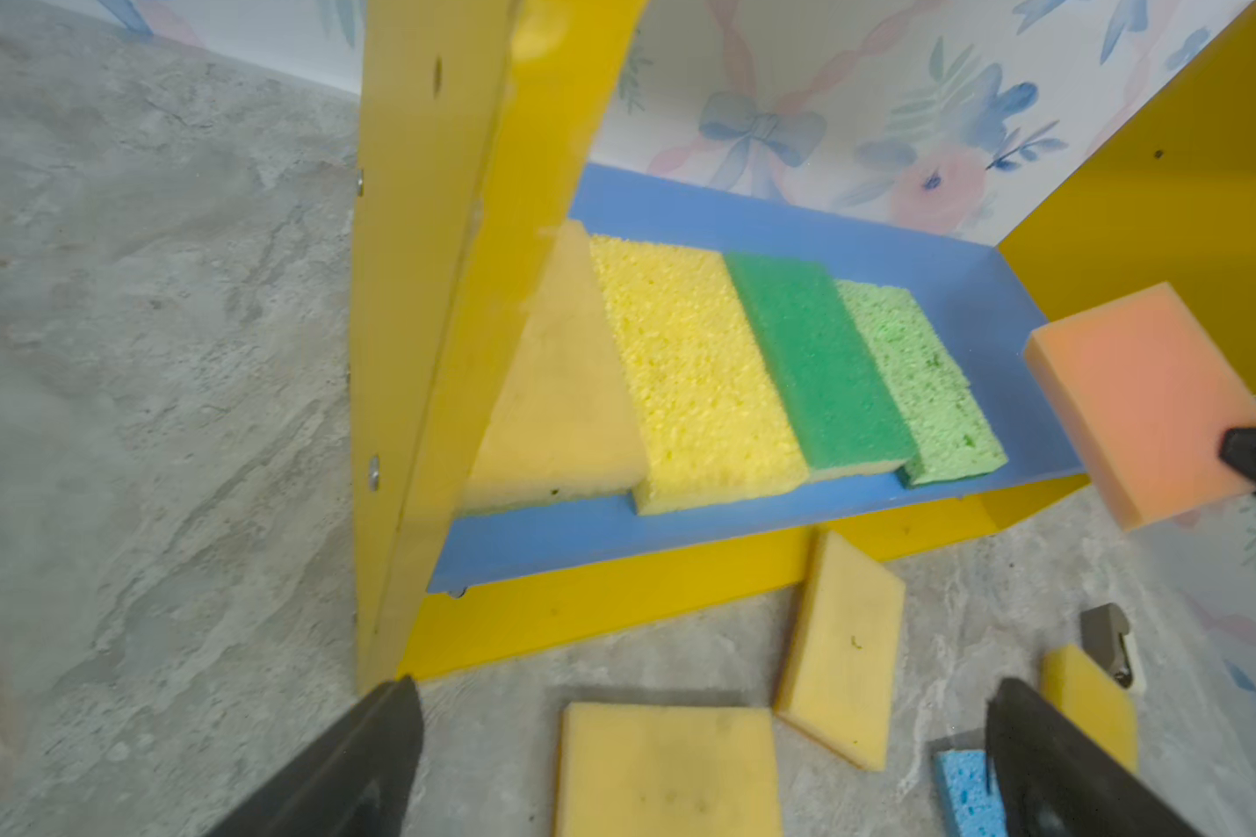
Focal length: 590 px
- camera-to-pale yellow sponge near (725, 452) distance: 23.2 cm
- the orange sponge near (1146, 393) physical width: 8.8 cm
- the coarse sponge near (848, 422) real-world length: 11.6 cm
